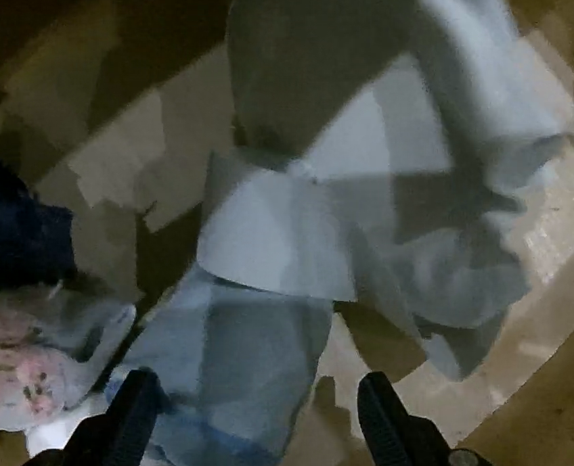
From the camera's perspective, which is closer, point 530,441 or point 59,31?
point 530,441

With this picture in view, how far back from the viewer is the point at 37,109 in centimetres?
17.9

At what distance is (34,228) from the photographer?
146 millimetres

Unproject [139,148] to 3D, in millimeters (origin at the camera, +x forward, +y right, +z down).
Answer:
(177, -66, -39)

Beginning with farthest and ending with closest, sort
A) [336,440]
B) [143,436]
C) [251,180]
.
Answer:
1. [336,440]
2. [251,180]
3. [143,436]

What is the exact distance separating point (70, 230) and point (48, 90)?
3.09 inches

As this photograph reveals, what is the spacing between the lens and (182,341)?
11.3 cm

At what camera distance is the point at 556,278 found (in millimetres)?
169

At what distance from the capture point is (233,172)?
0.116m

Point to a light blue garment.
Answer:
(236, 368)

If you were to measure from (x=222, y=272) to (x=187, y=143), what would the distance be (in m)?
0.084

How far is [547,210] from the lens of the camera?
0.174m

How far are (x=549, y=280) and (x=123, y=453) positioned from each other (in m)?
0.187

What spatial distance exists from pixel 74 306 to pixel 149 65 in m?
0.122

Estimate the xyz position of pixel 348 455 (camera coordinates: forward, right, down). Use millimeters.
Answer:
(159, 28, 94)

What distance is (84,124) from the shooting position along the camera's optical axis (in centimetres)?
17.8

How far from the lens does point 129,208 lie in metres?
0.173

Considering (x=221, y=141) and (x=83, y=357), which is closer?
(x=83, y=357)
